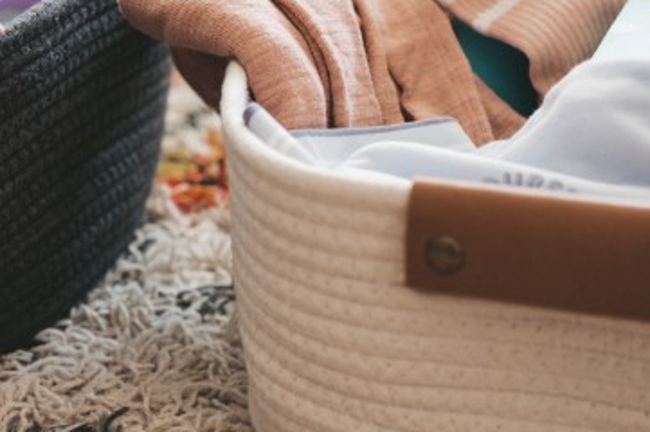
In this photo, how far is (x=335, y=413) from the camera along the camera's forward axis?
712 mm

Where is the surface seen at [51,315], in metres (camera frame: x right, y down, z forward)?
(-0.16, 0.06, 0.87)

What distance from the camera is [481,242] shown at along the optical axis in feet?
2.08

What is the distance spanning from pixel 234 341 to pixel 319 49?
193 mm

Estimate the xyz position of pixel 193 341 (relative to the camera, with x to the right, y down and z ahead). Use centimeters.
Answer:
(-8, 7, 87)

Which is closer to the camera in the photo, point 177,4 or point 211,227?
point 177,4

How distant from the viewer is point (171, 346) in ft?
2.83

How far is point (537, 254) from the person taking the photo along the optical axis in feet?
2.07

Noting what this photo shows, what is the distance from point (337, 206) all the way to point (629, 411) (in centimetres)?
16

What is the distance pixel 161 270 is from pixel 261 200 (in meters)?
0.27

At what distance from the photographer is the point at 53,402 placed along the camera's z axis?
81cm

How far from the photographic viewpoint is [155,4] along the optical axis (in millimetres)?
786

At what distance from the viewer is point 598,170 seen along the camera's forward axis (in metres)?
0.69

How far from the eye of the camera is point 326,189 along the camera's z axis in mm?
656

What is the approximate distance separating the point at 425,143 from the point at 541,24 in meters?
0.13

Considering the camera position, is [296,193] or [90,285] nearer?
[296,193]

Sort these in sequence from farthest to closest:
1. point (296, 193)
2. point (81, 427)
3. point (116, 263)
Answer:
point (116, 263) → point (81, 427) → point (296, 193)

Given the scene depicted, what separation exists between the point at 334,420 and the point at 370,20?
24 cm

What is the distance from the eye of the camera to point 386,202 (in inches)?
25.5

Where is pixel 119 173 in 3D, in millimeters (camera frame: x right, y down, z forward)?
(-127, -26, 913)

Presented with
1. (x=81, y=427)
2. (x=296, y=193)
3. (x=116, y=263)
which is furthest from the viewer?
(x=116, y=263)

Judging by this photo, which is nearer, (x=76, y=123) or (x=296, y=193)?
(x=296, y=193)

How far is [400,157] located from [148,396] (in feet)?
0.72
